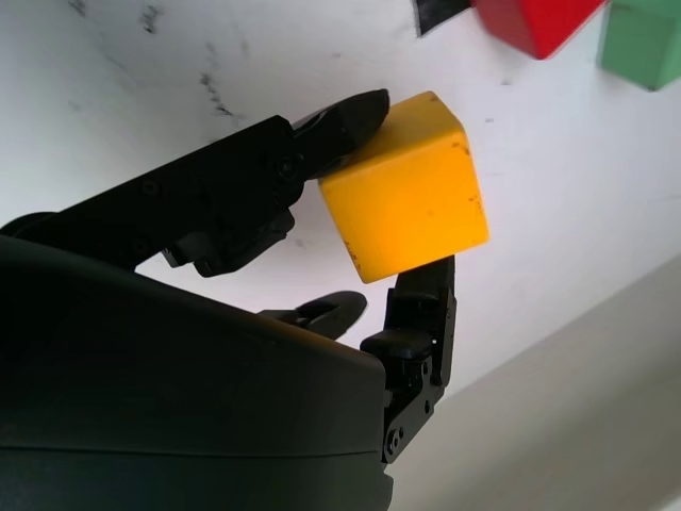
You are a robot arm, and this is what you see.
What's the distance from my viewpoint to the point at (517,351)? 0.652 m
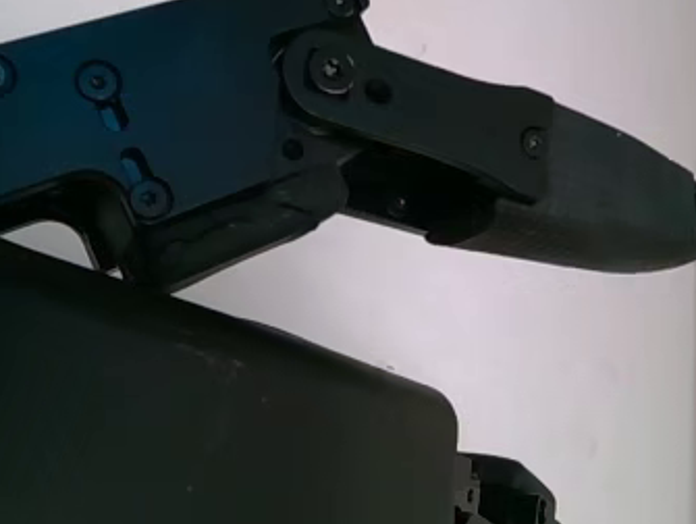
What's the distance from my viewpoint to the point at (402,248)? 0.312 m
